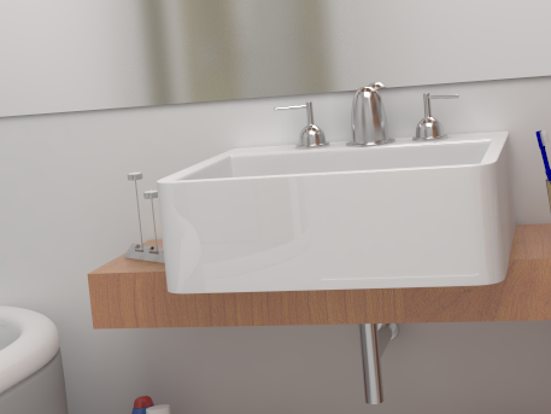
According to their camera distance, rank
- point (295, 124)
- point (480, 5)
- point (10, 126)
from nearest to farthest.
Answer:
point (480, 5), point (295, 124), point (10, 126)

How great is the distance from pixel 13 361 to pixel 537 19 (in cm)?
135

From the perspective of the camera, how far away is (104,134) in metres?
2.67

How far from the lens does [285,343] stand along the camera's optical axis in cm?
264

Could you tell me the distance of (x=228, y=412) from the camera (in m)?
2.71

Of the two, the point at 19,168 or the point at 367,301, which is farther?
the point at 19,168

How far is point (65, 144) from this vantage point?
2.70 metres

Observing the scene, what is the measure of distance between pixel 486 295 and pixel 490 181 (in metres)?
0.31

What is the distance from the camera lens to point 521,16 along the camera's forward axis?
2345 mm

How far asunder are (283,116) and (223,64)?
0.19m

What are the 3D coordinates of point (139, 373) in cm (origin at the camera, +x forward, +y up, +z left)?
(276, -42, 34)

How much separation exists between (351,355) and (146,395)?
0.55 metres

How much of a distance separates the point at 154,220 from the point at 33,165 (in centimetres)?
35

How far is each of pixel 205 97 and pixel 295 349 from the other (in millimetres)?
651

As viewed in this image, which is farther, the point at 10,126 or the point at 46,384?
the point at 10,126

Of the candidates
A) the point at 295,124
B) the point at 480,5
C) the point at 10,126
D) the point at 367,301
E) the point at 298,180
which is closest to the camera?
the point at 298,180

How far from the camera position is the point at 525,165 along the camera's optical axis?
241 centimetres

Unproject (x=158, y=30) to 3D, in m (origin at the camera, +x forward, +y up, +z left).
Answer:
(2.57, 0.43, 0.28)

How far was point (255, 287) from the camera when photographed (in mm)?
2045

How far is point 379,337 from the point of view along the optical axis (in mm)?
2436

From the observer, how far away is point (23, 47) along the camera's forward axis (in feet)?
8.77

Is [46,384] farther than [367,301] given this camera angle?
Yes

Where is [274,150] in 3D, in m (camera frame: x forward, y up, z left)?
(2.46, 0.13, 0.00)
